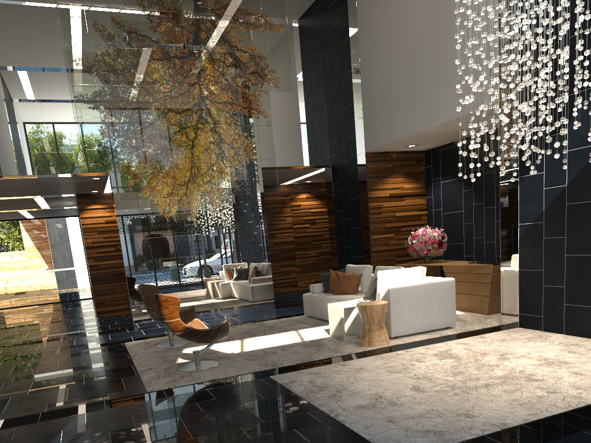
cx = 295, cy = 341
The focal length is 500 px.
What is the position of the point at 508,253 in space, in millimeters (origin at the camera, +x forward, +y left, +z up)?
(6348, -2720, 1117)

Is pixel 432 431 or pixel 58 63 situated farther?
pixel 58 63

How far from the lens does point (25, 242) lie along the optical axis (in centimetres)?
1629

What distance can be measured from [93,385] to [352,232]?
20.2ft

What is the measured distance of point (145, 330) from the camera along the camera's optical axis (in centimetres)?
898

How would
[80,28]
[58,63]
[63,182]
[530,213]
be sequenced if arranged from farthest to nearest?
[63,182], [58,63], [80,28], [530,213]

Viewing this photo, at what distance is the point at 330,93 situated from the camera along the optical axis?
9.84m

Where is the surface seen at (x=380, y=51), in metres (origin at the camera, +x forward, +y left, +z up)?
(8.15, -1.38, 4.74)

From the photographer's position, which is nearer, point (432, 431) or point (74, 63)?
point (432, 431)

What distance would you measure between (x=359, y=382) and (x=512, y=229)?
3201 mm

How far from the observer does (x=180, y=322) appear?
17.9 feet

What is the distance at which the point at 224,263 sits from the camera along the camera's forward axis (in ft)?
31.9

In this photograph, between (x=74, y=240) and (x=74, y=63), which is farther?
(x=74, y=240)

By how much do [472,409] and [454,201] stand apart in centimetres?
624

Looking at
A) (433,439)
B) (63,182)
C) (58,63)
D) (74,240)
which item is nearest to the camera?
(433,439)

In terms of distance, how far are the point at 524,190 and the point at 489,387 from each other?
10.0ft

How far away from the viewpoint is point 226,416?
4071 mm

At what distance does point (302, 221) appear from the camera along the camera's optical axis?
13.3 meters

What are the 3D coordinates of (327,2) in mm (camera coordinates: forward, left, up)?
(9400, -605, 6406)

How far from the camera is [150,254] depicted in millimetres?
9162

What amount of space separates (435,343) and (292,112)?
6.17 meters

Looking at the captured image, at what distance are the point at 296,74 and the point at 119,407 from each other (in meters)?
7.93

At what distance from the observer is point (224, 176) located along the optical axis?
855 cm
